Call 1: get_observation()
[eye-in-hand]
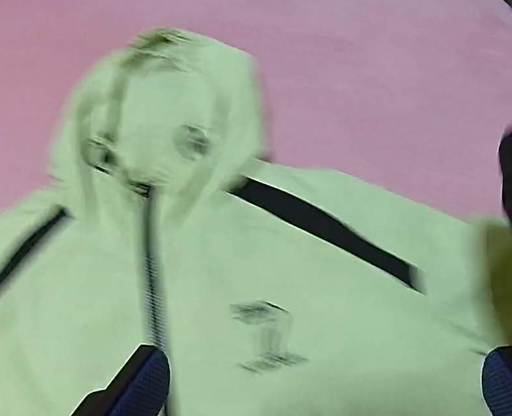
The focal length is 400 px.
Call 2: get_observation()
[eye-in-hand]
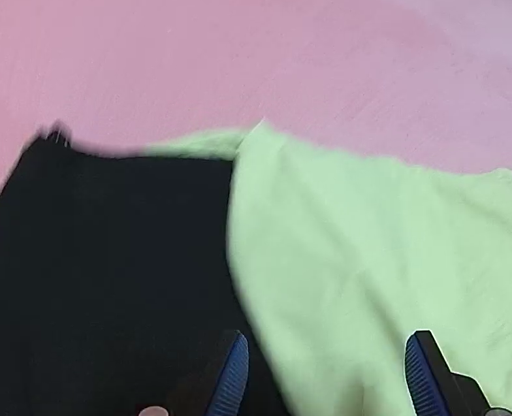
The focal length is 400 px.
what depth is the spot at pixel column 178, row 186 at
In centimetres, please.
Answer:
24.1cm
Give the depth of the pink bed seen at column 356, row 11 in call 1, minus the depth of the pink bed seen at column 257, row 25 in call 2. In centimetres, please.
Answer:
22.9cm
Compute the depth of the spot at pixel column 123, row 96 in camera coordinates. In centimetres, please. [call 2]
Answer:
29.8cm
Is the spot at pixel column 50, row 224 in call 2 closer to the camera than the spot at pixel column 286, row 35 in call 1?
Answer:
yes
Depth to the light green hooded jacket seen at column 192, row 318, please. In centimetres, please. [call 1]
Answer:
34.2cm
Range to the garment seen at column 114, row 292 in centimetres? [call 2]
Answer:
19.8cm
